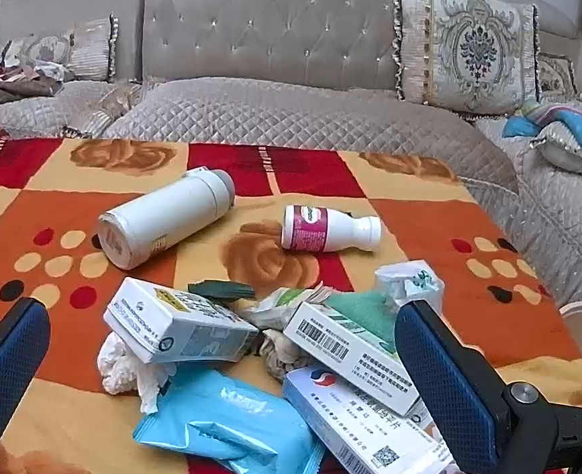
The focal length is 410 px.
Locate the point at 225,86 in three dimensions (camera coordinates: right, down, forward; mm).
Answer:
(-243, -574, 1494)

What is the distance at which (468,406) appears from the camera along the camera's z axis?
0.080 metres

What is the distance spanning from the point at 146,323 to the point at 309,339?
10.8 centimetres

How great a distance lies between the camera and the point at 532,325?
38.7 cm

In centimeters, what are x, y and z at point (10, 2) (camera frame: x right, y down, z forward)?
(-144.5, -122.1, 154.0)

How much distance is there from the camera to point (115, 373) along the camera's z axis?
0.271m

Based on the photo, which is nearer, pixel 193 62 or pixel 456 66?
pixel 456 66

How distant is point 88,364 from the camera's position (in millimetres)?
300

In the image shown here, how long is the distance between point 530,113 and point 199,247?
1.461 meters

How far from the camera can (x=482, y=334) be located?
37.5cm

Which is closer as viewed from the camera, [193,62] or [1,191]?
[1,191]

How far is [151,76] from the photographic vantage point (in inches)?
66.39

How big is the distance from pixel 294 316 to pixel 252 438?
8.8 centimetres

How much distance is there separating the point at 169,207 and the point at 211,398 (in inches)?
8.78

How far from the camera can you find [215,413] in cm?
25.7

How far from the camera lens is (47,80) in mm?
1348

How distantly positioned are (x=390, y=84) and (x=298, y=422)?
5.460 feet

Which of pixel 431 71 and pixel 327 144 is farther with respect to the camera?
pixel 431 71

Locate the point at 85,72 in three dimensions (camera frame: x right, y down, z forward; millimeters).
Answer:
(-883, -709, 1537)

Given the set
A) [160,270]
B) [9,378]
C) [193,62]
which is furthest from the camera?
[193,62]

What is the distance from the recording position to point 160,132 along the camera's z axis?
1.201 meters

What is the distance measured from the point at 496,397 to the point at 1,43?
237.4 cm

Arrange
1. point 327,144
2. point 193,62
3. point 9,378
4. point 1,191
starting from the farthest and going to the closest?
point 193,62
point 327,144
point 1,191
point 9,378
